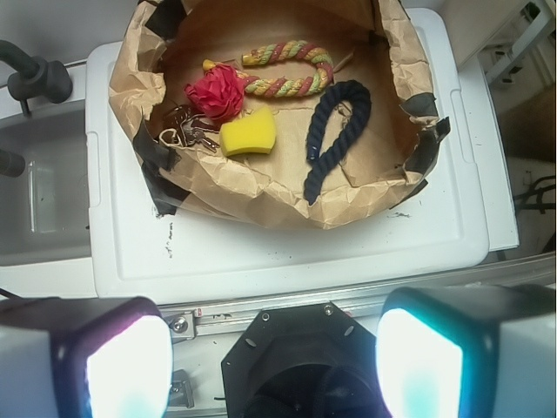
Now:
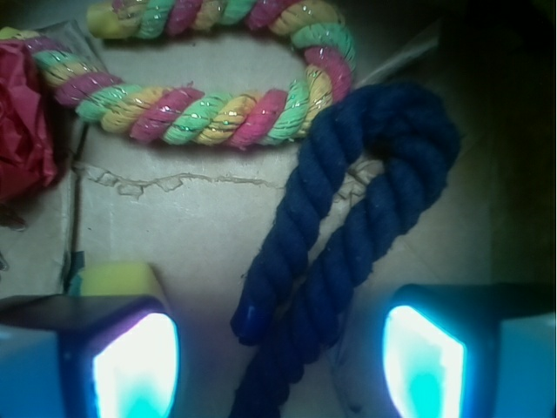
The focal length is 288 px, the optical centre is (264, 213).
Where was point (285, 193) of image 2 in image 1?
[315, 111]
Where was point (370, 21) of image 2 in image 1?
[337, 51]
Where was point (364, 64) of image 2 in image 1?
[336, 66]
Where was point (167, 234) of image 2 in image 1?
[276, 128]
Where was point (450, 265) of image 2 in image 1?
[376, 129]
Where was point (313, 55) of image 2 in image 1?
[319, 65]
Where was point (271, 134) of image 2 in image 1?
[309, 90]
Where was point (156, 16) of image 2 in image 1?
[266, 57]
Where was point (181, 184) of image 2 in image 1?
[279, 112]
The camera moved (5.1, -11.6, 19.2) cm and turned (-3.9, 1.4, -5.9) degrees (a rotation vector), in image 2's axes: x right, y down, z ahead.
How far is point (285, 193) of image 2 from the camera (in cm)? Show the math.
Same point in image 1: (315, 111)
Lens distortion: small
Without the rotation = (315, 111) rotated by (3.9, -1.4, 5.9) degrees = (320, 95)
Disparity in y = 95 − 193 = -98 px
Pixels from centre = 95 − 213 = -118 px
Depth = (focal length × move down − pixels from centre × move ahead) / disparity = (288 × (-11.6) − (-118) × 19.2) / (-98) = (-3340.8 − (-2265.6)) / (-98) = -1075.2 / (-98) = 11.0 cm
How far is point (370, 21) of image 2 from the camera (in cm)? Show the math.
Same point in image 1: (337, 51)
Lens distortion: too large to triangulate
Estimated depth ≈ 10.5 cm
